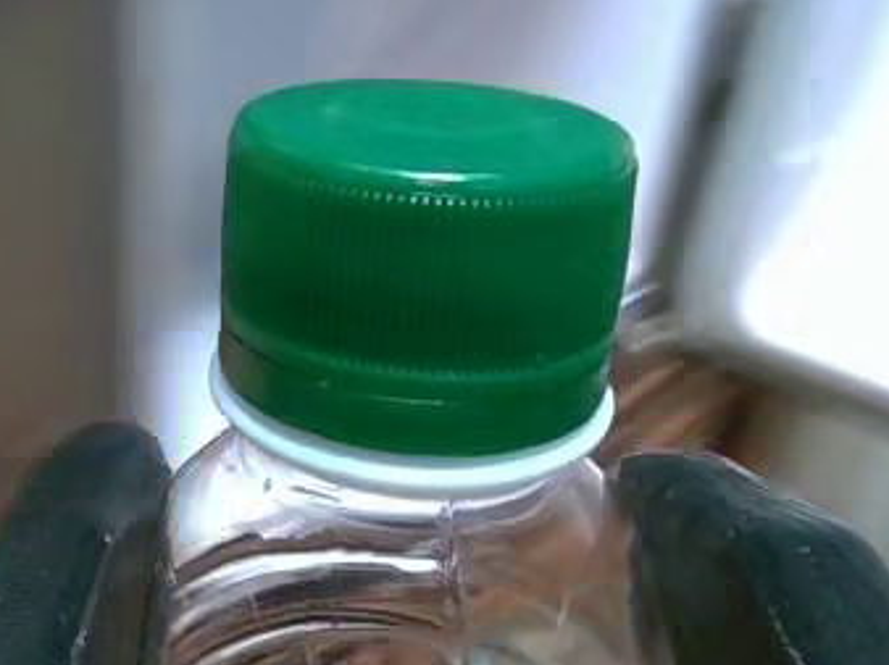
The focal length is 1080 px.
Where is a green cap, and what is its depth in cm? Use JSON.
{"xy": [430, 235], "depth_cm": 6.8}
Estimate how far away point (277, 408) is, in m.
0.080
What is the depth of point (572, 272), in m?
0.072
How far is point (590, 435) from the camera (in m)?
0.082
